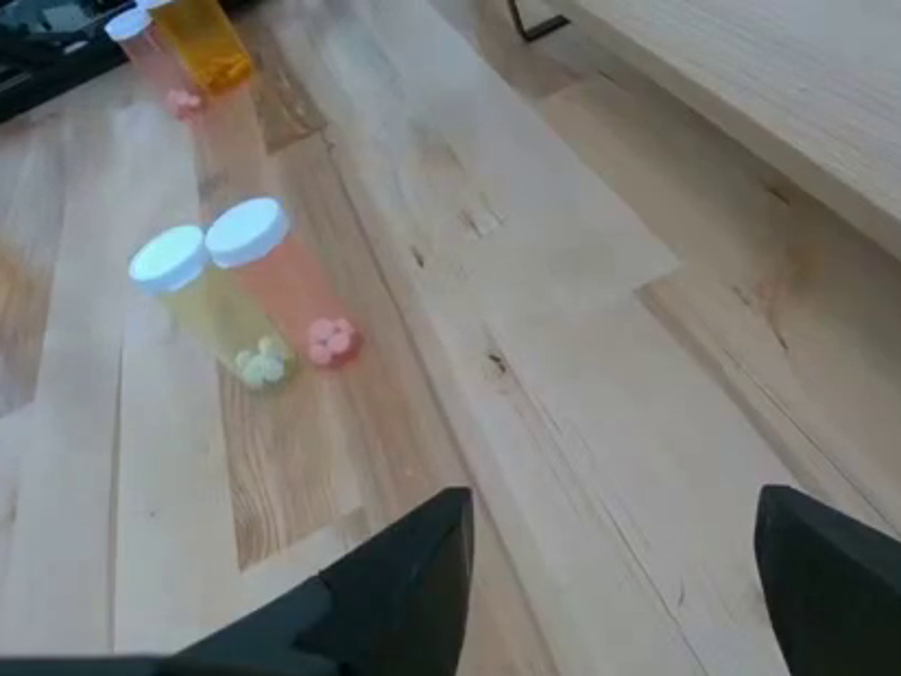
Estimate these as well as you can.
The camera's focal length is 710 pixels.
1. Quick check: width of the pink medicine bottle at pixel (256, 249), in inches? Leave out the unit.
1.0
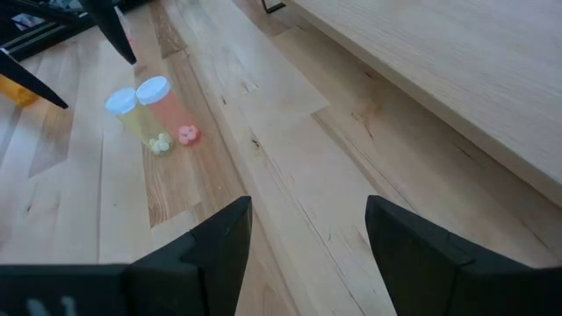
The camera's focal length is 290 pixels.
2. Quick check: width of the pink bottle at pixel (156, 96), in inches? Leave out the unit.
0.9
